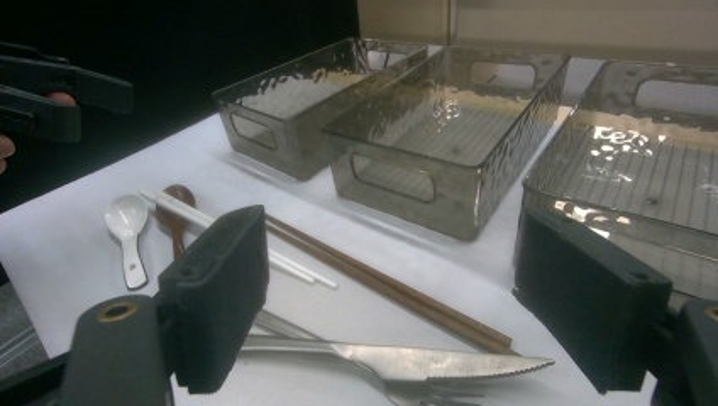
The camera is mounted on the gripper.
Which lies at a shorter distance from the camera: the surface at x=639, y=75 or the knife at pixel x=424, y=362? knife at pixel x=424, y=362
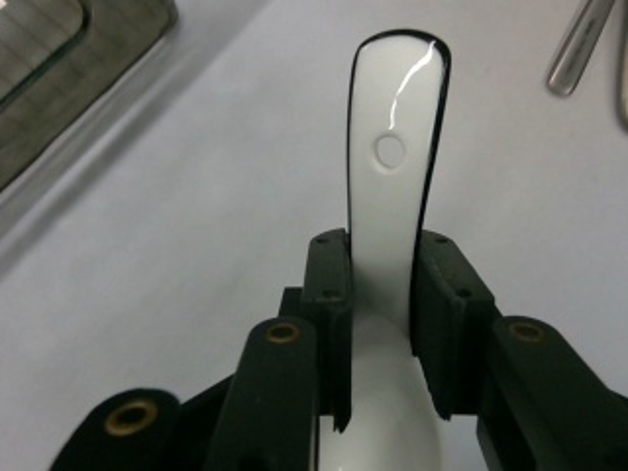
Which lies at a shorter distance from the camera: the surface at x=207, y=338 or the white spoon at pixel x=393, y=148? white spoon at pixel x=393, y=148
